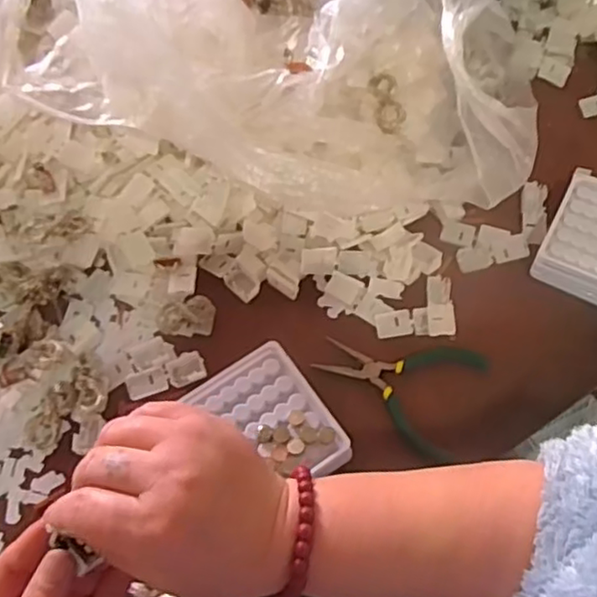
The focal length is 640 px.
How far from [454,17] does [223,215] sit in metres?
0.231

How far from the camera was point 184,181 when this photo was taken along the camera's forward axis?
20.67 inches

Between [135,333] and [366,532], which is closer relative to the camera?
[366,532]

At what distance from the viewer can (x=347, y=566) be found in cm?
30.5

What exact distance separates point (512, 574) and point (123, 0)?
0.419 m

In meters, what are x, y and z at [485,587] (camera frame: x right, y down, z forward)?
(0.091, 0.142, 0.304)

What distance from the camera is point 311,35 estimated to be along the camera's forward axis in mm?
487

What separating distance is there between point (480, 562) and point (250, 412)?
0.192 metres

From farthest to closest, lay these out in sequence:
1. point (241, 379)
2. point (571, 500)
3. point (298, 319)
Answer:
point (298, 319) > point (241, 379) > point (571, 500)

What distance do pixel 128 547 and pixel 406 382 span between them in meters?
0.251

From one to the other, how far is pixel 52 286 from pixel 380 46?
0.312m

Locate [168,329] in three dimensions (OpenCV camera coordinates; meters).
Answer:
(-0.098, 0.024, 0.498)

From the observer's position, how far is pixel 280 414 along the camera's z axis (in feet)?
1.455

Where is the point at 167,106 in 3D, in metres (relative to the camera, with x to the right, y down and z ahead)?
(-0.092, -0.136, 0.471)

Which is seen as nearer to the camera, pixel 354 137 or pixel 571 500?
pixel 571 500

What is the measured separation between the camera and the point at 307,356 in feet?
1.602

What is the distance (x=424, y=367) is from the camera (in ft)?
1.557

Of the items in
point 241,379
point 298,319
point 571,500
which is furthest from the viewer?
point 298,319

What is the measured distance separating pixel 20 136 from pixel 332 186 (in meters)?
0.252

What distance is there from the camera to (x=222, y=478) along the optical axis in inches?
11.57

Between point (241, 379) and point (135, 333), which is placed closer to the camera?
point (241, 379)

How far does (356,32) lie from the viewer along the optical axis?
1.601ft

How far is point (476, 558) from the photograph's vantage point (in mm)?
306
